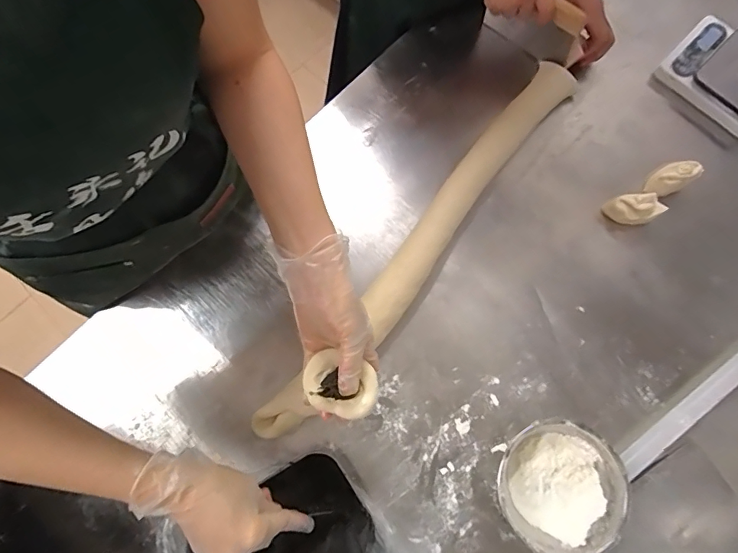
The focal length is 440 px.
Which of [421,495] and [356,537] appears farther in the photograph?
[421,495]

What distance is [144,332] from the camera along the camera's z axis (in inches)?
31.65

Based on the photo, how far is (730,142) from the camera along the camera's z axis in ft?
2.224

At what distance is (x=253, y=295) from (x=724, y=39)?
2.692ft

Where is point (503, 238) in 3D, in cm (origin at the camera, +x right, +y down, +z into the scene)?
(19.5, -5.4, 63.5)

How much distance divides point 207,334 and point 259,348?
0.245ft

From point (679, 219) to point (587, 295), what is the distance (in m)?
0.198

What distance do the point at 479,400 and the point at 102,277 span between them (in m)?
0.491

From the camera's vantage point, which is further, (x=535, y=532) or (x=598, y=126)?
(x=598, y=126)

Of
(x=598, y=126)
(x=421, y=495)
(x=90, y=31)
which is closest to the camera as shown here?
(x=90, y=31)

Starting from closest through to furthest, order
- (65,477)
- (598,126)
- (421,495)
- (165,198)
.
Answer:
(65,477) < (165,198) < (421,495) < (598,126)

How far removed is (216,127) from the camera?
1.612 feet

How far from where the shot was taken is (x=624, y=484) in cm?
50.3

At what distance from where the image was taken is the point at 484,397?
570 millimetres

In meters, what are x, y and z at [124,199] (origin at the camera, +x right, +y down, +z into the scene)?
(-0.215, -0.068, 0.384)

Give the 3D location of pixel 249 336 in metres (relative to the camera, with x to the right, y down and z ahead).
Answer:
(-0.161, 0.080, 0.586)

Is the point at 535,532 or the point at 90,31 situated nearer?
the point at 90,31

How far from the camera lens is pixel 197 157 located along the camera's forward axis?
0.477 m

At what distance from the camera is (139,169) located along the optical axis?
0.351 m

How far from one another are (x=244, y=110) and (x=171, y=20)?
0.427 feet

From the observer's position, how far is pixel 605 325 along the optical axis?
0.603 meters

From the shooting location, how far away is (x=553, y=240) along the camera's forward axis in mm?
635

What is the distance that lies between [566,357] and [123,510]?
1.961ft
